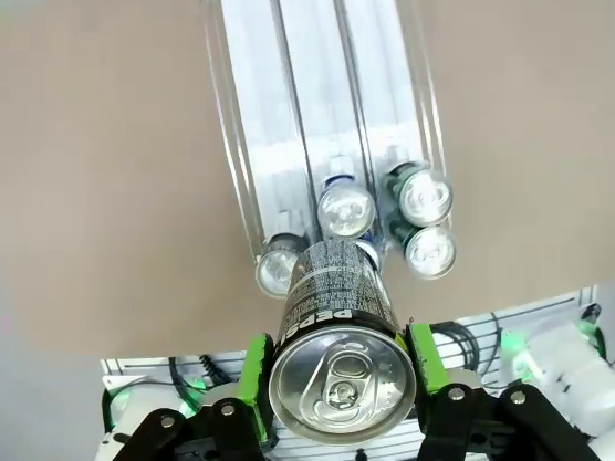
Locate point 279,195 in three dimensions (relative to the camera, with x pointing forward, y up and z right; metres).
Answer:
(0.497, 0.044, -0.035)

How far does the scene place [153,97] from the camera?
48.1 cm

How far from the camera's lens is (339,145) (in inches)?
18.89

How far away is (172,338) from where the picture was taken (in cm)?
56.4

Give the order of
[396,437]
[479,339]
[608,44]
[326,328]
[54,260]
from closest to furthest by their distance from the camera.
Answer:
[326,328]
[608,44]
[54,260]
[479,339]
[396,437]

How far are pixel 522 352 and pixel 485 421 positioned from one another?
2.342 ft

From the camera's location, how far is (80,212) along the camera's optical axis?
1.720 ft

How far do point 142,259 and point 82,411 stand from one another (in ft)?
5.679

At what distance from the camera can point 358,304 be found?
0.479 feet

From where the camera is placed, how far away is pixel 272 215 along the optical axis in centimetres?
50.4

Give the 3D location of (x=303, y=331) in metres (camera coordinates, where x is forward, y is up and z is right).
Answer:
(0.132, -0.034, -0.001)

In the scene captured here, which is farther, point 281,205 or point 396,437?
point 396,437

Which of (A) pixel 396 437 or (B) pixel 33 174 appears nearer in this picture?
(B) pixel 33 174

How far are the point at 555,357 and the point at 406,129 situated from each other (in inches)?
19.52

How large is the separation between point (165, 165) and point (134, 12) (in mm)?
220

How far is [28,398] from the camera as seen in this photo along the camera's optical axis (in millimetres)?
1723

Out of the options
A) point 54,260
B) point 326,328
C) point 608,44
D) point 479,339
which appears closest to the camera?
point 326,328

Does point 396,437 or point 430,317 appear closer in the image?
point 430,317

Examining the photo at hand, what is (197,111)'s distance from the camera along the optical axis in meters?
0.483

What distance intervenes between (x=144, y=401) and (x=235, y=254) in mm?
409

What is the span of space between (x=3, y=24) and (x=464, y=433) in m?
0.761

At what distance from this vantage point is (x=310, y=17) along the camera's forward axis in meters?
0.444

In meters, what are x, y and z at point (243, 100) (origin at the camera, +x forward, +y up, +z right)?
(0.471, 0.160, -0.078)
